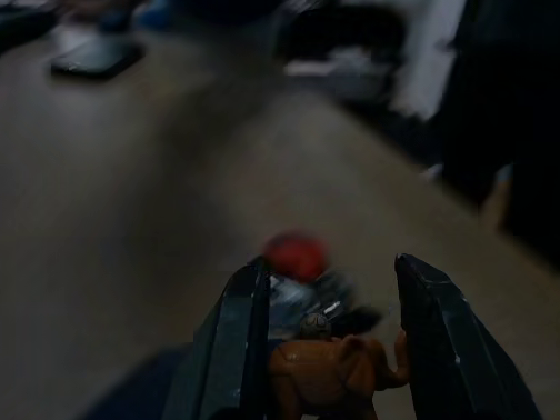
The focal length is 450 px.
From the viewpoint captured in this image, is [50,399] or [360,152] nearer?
[50,399]

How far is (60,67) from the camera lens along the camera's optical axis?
55.0 cm

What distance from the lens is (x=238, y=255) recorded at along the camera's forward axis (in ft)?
0.996

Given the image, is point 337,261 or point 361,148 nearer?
point 337,261

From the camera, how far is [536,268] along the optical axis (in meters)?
0.334

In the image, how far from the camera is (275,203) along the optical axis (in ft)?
1.193

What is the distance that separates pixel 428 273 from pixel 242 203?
0.889 feet

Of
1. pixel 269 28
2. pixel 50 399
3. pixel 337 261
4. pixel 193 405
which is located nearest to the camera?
pixel 193 405

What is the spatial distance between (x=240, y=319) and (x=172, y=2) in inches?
38.76

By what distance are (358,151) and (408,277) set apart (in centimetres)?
38.7

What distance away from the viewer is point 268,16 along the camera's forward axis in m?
0.966

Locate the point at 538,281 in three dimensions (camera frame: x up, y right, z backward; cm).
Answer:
(-5.4, 19.3, -32.1)

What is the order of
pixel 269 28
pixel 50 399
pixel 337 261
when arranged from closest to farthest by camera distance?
pixel 50 399, pixel 337 261, pixel 269 28

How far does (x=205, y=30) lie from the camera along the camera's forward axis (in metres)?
0.946

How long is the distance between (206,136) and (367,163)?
16.7 centimetres

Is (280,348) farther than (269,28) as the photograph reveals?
No

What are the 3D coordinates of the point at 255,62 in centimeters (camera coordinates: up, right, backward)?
(26.9, -4.5, -81.5)

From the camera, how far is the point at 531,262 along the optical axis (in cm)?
33.9

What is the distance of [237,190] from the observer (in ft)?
1.220

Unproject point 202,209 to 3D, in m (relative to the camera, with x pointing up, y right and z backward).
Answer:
(0.000, -0.059, -0.342)

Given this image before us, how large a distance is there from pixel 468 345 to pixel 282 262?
0.220 metres

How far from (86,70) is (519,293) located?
526 mm

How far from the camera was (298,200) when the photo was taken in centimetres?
37.2
